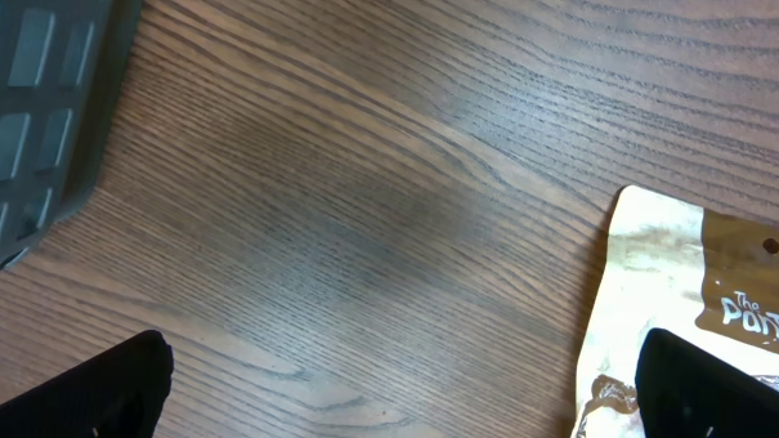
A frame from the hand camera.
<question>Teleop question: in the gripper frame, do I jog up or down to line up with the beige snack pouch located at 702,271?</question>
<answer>down</answer>
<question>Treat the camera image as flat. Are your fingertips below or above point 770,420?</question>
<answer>above</answer>
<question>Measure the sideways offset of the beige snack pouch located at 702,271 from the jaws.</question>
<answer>right: 0.166 meters</answer>
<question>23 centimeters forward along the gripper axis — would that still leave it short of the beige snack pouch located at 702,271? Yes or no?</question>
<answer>no</answer>
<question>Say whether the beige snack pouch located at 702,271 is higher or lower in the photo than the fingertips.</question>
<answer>higher</answer>
